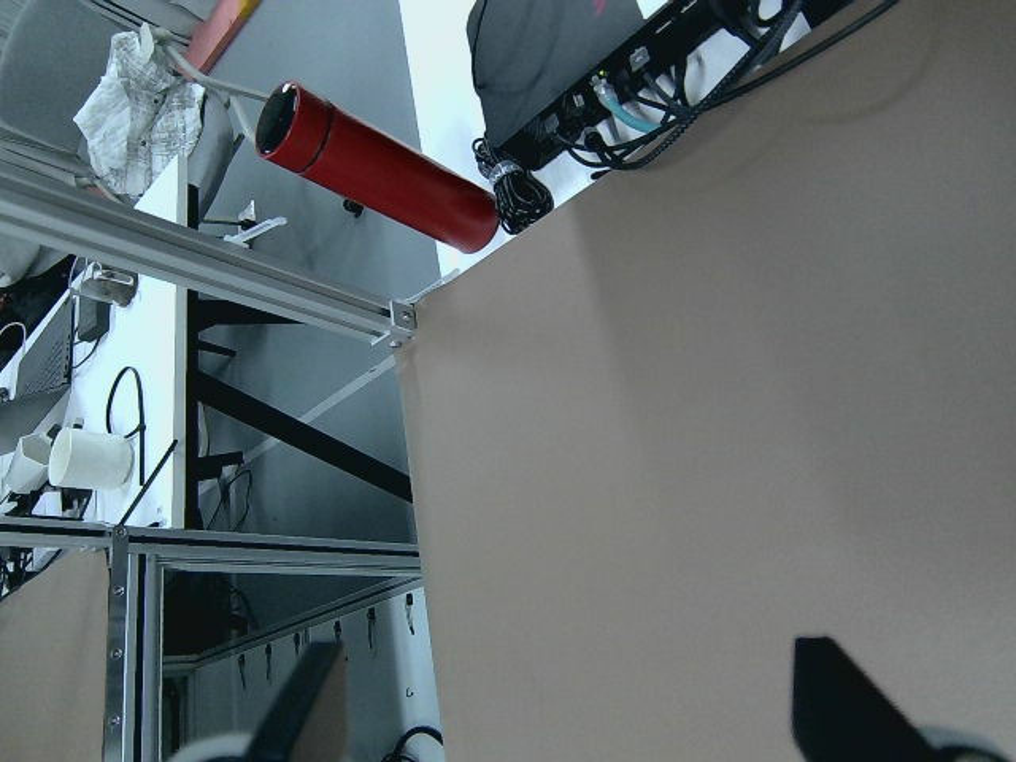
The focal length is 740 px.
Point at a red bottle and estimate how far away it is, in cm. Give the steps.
Location: (383, 169)
Edges: (263, 110), (491, 241)
Span in the image = sqrt((491 - 263)^2 + (241 - 110)^2) = 263 px
Real span: about 22.8 cm
Depth = focal length * real span / span in the image = 740 * 22.8 / 263 = 64.2 cm
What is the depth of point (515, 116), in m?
0.62
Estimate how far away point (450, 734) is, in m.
0.56
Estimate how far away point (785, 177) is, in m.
0.44
